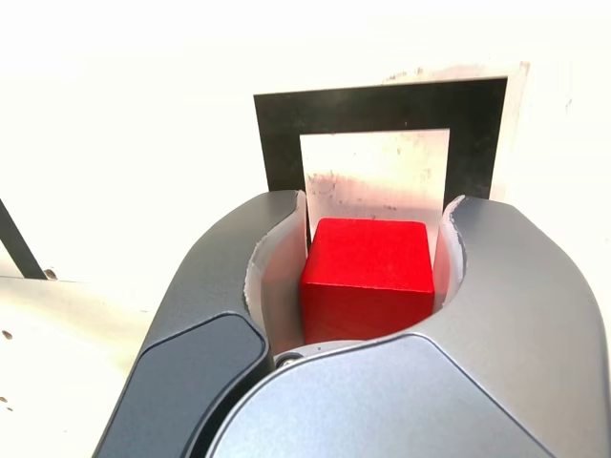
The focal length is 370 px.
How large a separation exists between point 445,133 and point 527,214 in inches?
2.01

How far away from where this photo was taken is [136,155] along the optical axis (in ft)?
0.606

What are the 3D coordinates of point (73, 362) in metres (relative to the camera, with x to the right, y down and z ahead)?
(-0.186, 0.108, 0.300)

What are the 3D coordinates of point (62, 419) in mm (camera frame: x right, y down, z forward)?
(-234, 185, 359)

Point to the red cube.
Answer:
(368,276)

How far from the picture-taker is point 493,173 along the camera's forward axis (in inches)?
5.96

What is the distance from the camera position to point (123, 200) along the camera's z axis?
0.662ft

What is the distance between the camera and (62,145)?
192mm

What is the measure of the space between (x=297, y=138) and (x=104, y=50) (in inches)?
3.65

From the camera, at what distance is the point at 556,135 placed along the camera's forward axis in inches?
5.48

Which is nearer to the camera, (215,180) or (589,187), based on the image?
(589,187)

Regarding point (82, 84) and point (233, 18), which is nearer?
point (233, 18)

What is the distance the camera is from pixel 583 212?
15.1 centimetres

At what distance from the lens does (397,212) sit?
0.170 metres

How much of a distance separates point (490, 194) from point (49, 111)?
0.211m

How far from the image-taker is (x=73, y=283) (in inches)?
9.79

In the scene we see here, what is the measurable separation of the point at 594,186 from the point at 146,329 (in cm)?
26.4
